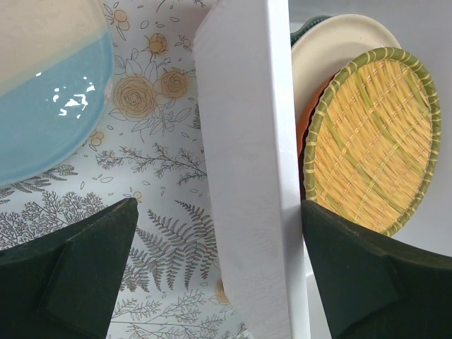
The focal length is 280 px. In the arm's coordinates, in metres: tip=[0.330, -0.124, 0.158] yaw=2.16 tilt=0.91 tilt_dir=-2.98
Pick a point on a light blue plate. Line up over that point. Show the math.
Light blue plate: at (51, 113)
Spot straight below the gripper: (152, 180)
Offset right in the picture ≈ -0.084 m
Offset up in the picture ≈ 0.061 m
Picture right, in the arm's axes = (cos(yaw), sin(yaw)) = (cos(2.16), sin(2.16)) = (-0.556, 0.831)
Picture up, in the arm's axes = (-sin(yaw), cos(yaw)) = (-0.831, -0.556)
Move = offset right * picture right + offset up * picture up = -0.084 * (-0.556, 0.831) + 0.061 * (-0.831, -0.556) = (-0.004, -0.104) m
Goal = tip + move = (0.330, -0.124) + (-0.004, -0.104) = (0.326, -0.228) m
Distance to move = sqrt((-0.004)^2 + (-0.104)^2) = 0.104 m
Already lined up (within 0.02 m)? 0.104 >= 0.02, so no
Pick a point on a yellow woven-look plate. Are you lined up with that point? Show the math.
Yellow woven-look plate: at (372, 140)
Spot straight below the gripper: (152, 180)
Offset right in the picture ≈ 0.178 m
Offset up in the picture ≈ 0.040 m
Picture right, in the arm's axes = (cos(yaw), sin(yaw)) = (cos(2.16), sin(2.16)) = (-0.556, 0.831)
Picture up, in the arm's axes = (-sin(yaw), cos(yaw)) = (-0.831, -0.556)
Move = offset right * picture right + offset up * picture up = 0.178 * (-0.556, 0.831) + 0.040 * (-0.831, -0.556) = (-0.132, 0.126) m
Goal = tip + move = (0.330, -0.124) + (-0.132, 0.126) = (0.198, 0.002) m
Distance to move = sqrt((-0.132)^2 + 0.126^2) = 0.182 m
Lined up (within 0.02 m)? 0.182 >= 0.02, so no
